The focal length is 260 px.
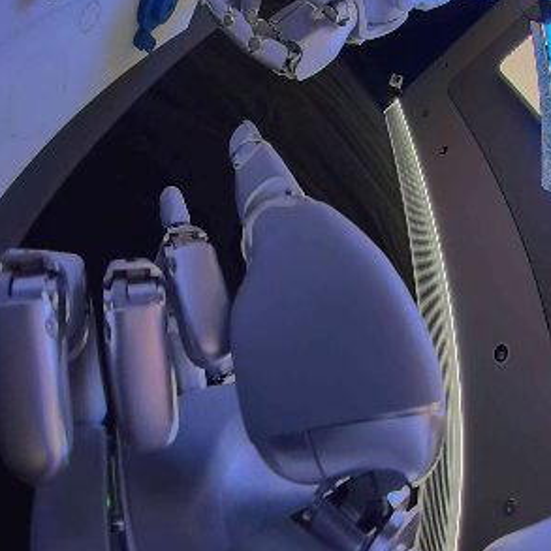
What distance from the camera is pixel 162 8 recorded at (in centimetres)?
18.7

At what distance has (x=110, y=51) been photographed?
17.5 centimetres

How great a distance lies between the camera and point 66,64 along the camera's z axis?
127mm

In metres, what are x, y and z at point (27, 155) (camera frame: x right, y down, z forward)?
(-0.212, -0.077, 0.138)

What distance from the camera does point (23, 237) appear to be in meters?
0.204

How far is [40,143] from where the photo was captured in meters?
0.150

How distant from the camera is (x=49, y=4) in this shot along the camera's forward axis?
0.244 feet

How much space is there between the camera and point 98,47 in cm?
15.4

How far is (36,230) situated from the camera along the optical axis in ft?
0.718

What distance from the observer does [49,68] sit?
111mm
